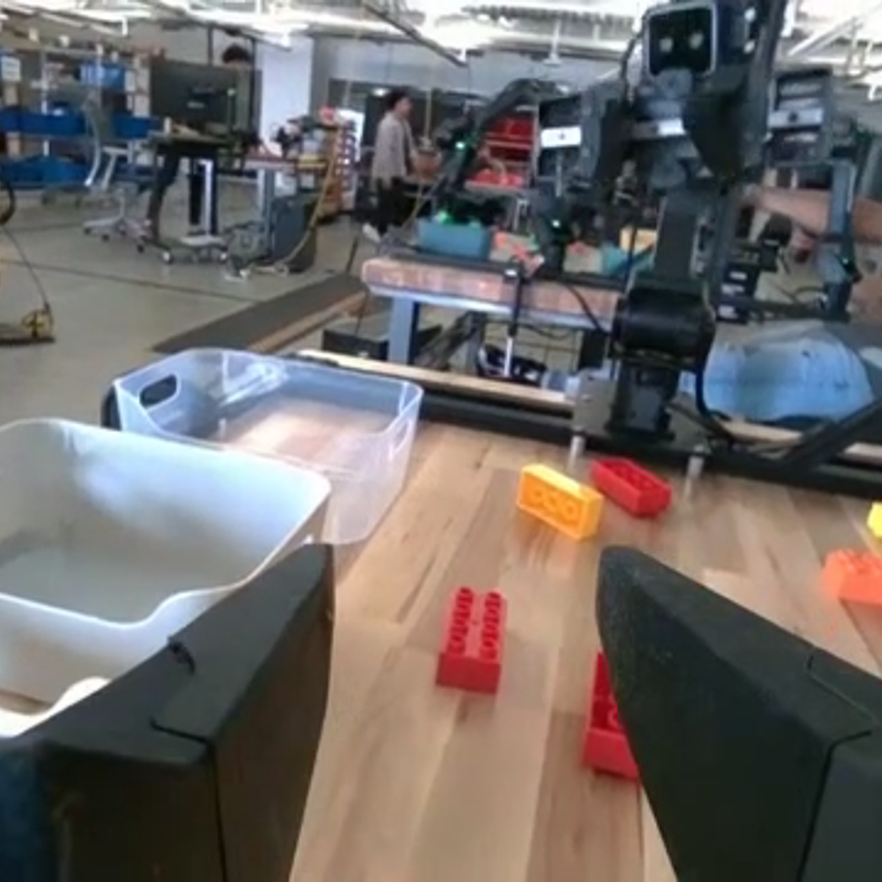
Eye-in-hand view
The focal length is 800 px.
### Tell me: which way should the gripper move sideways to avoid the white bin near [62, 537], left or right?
right

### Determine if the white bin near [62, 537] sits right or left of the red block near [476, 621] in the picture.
left

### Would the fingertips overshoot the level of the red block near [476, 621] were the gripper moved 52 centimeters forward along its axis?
yes

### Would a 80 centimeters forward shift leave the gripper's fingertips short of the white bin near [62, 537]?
no

